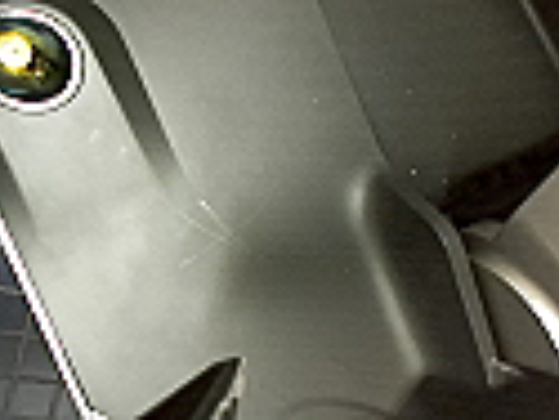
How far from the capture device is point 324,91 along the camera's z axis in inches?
10.38

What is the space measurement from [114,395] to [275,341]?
0.099 meters

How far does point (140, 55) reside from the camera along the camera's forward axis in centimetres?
24.6

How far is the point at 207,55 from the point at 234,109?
0.118 feet

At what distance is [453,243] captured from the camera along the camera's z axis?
23.0 cm

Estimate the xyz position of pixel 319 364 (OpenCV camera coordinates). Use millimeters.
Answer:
(26, 100, 255)

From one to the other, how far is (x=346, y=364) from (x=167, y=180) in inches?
6.44

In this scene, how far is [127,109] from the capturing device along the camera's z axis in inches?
9.64

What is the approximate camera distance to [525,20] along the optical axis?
341 millimetres

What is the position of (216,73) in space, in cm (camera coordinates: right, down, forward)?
(-3.9, -8.5, 25.3)

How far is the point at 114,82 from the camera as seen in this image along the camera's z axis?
0.798ft

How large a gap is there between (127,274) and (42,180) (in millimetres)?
72

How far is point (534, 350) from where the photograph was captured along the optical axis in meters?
0.212

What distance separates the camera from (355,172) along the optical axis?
0.266m

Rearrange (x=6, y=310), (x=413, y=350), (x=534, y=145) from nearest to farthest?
1. (x=413, y=350)
2. (x=534, y=145)
3. (x=6, y=310)

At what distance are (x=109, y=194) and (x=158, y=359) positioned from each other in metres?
0.103

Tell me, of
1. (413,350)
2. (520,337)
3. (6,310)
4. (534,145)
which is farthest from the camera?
(6,310)

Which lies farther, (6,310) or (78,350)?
(6,310)

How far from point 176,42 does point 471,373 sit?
27.6cm

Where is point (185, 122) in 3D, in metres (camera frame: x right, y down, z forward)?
(-0.058, -0.054, 0.251)

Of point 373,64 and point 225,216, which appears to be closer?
point 225,216

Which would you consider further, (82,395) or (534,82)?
(534,82)

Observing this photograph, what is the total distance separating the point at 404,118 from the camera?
1.010 feet
